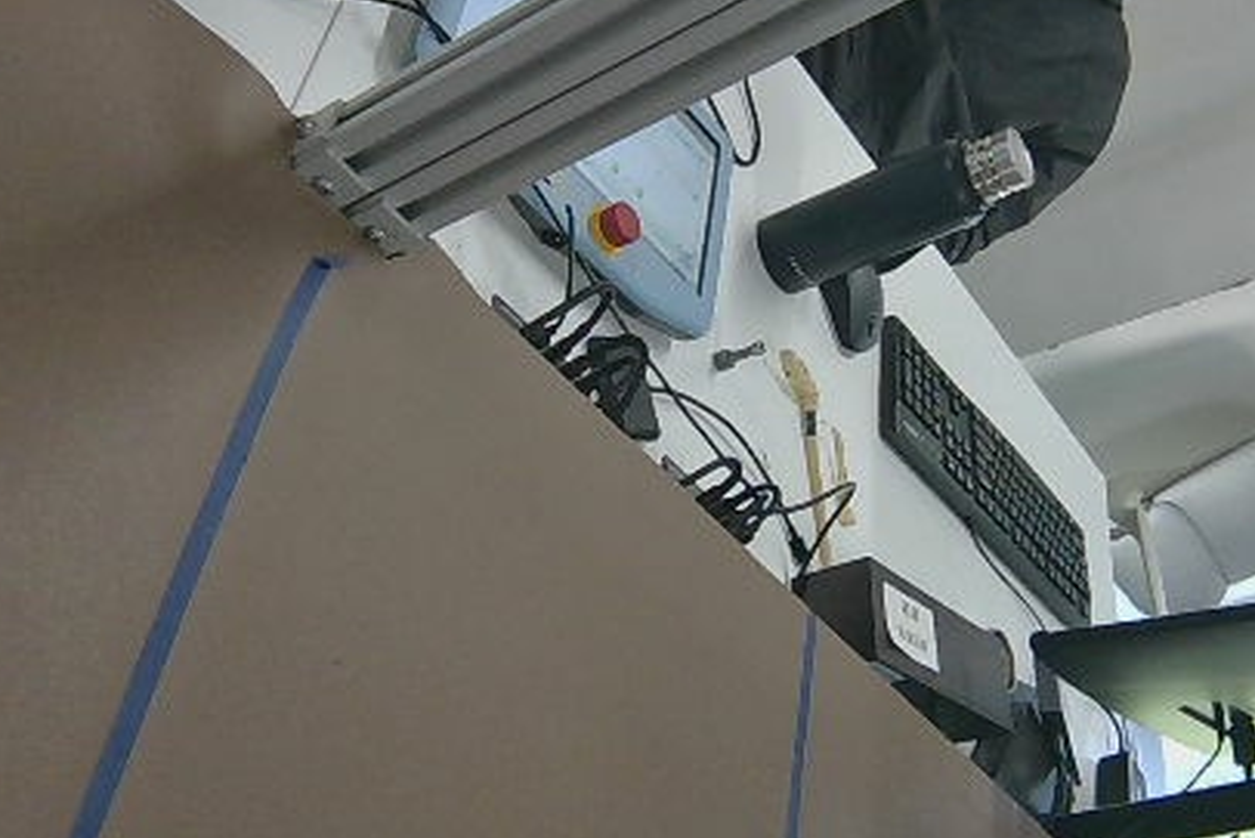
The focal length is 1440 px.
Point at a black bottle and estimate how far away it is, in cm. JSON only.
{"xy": [928, 193], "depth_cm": 113.2}
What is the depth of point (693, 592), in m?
0.78
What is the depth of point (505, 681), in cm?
63.4
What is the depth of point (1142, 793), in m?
1.51
